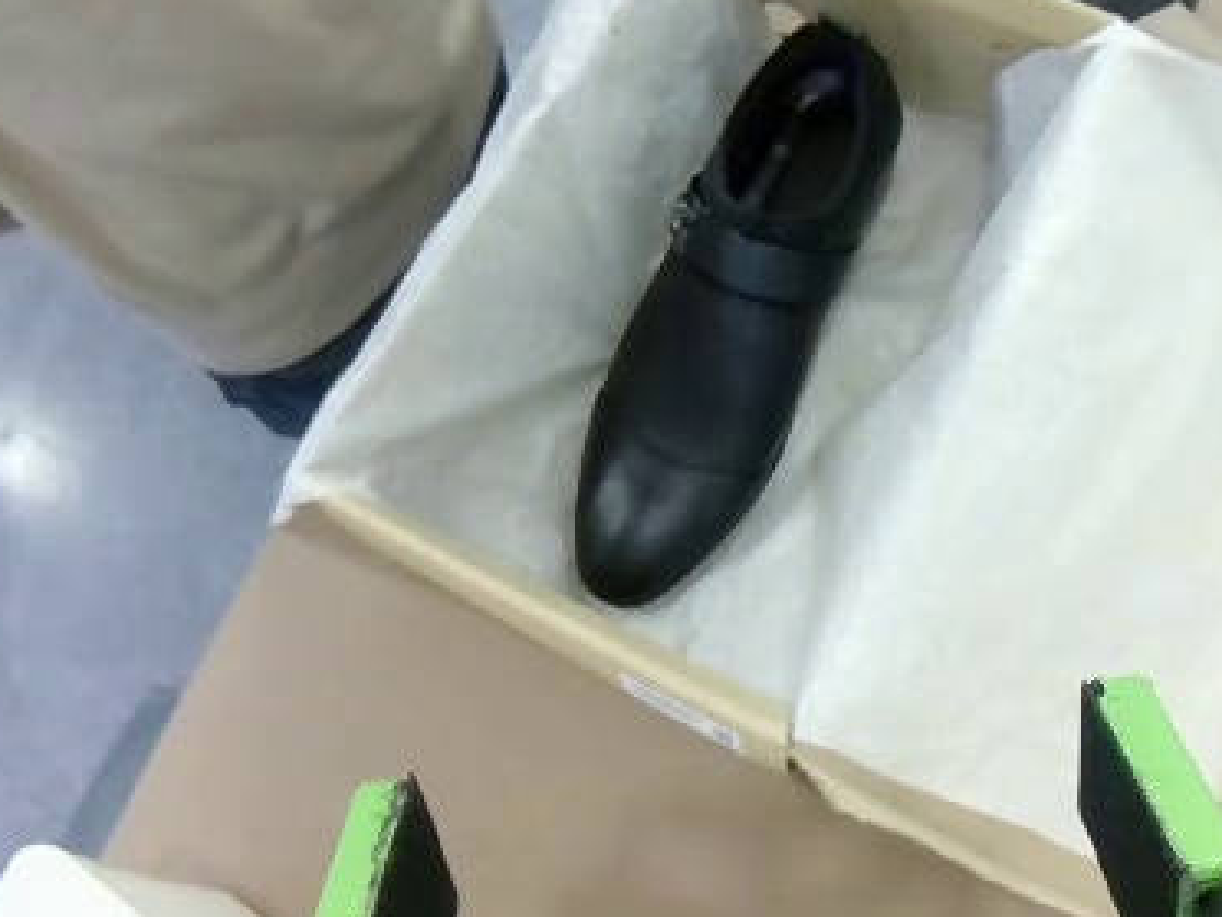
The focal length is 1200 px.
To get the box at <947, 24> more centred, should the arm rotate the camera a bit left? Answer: no
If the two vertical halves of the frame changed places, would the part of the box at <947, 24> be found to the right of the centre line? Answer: no
